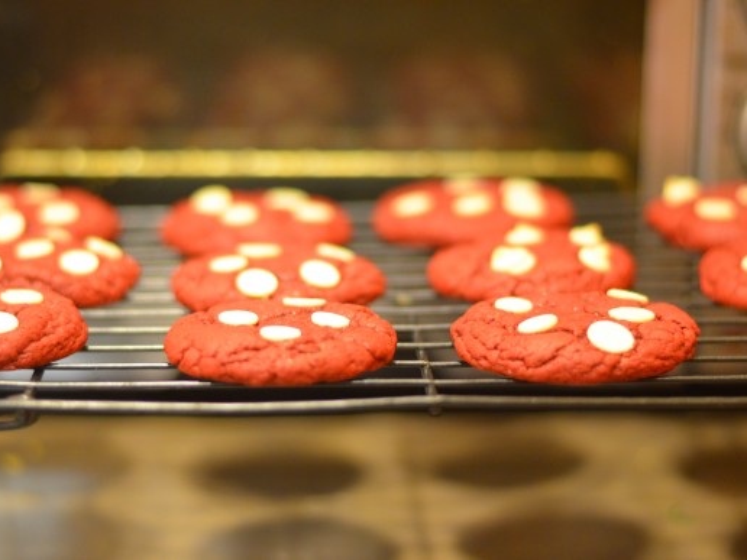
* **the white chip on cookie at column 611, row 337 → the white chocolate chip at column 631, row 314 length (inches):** 1
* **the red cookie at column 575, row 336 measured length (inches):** 3
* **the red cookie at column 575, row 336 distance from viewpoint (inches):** 19
